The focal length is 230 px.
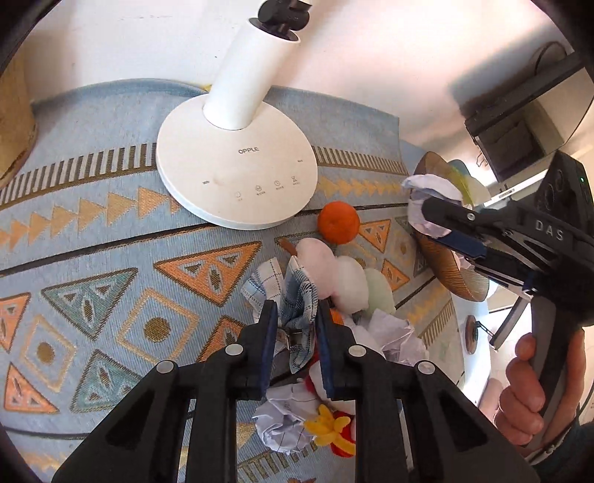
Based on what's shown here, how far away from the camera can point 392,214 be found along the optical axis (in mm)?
307

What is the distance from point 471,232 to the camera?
0.384 ft

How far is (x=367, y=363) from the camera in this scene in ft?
0.227

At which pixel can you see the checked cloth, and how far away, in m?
(294,294), 0.125 m

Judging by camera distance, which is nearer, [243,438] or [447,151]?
[243,438]

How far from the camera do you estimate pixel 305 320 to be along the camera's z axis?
11.7 cm

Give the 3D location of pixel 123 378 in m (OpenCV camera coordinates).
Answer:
(-0.114, 0.087, 0.101)

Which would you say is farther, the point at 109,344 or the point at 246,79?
the point at 246,79

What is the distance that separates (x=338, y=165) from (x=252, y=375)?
26.3 centimetres

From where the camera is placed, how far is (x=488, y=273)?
15.7 centimetres

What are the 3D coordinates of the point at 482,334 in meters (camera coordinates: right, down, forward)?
(0.498, 0.231, 0.420)

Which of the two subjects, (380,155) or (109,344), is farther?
(380,155)

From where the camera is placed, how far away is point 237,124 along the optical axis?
183mm

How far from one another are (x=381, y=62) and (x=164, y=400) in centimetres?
37.9

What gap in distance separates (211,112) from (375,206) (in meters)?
0.231

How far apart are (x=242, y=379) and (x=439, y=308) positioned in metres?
0.358

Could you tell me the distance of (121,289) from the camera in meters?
0.120

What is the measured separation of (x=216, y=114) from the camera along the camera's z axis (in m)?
0.168
